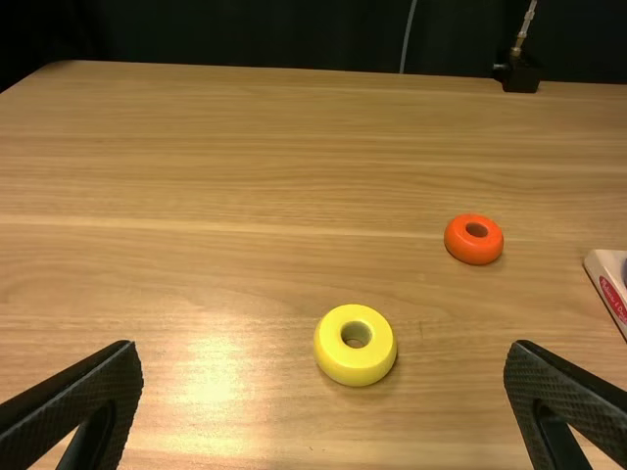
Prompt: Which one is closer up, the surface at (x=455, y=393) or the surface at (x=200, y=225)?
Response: the surface at (x=455, y=393)

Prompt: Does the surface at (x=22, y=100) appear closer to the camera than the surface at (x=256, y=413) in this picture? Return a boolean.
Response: false

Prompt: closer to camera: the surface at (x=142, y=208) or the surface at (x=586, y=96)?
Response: the surface at (x=142, y=208)

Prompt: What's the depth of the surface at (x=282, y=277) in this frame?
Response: about 276 mm

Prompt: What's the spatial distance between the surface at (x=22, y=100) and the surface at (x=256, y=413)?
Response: about 502 mm

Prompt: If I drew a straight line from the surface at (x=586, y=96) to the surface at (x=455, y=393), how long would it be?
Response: about 522 mm

